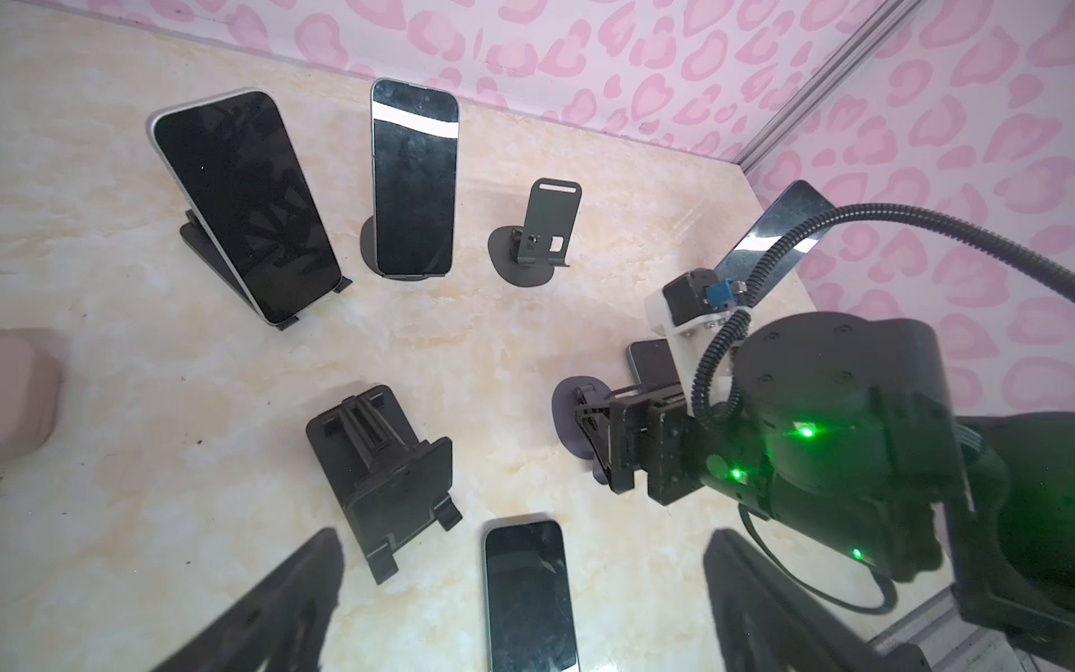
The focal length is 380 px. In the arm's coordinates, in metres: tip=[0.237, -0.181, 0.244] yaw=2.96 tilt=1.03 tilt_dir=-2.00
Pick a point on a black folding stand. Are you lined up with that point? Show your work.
Black folding stand: at (524, 257)
Spot straight below the gripper: (402, 561)
Error right in the picture ≈ 0.083 m
Error up in the picture ≈ 0.263 m
Picture right, in the arm's axes = (cos(yaw), sin(yaw)) = (cos(2.96), sin(2.96)) = (-0.984, 0.181)
Picture up, in the arm's axes = (-sin(yaw), cos(yaw)) = (-0.181, -0.984)
Move = error right * picture right + error up * picture up = 0.083 * (-0.984, 0.181) + 0.263 * (-0.181, -0.984) = (-0.129, -0.244) m
New position = tip + move = (0.237, -0.181) + (-0.129, -0.244) = (0.108, -0.425) m
Distance to move = sqrt((-0.129)^2 + (-0.244)^2) = 0.276 m
Lined up (within 0.02 m)? 0.276 >= 0.02, so no
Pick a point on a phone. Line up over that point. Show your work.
Phone: at (416, 113)
Spot straight below the gripper: (402, 561)
Error right in the picture ≈ -0.047 m, ignoring height (the point only appears right of the landing spot because of the viewpoint)
Error up in the picture ≈ 0.299 m
Picture right, in the arm's axes = (cos(yaw), sin(yaw)) = (cos(2.96), sin(2.96)) = (-0.984, 0.181)
Picture up, in the arm's axes = (-sin(yaw), cos(yaw)) = (-0.181, -0.984)
Move = error right * picture right + error up * picture up = -0.047 * (-0.984, 0.181) + 0.299 * (-0.181, -0.984) = (-0.008, -0.303) m
New position = tip + move = (0.237, -0.181) + (-0.008, -0.303) = (0.229, -0.484) m
Distance to move = sqrt((-0.008)^2 + (-0.303)^2) = 0.303 m
Lined up already (within 0.02 m)? 0.303 >= 0.02, so no
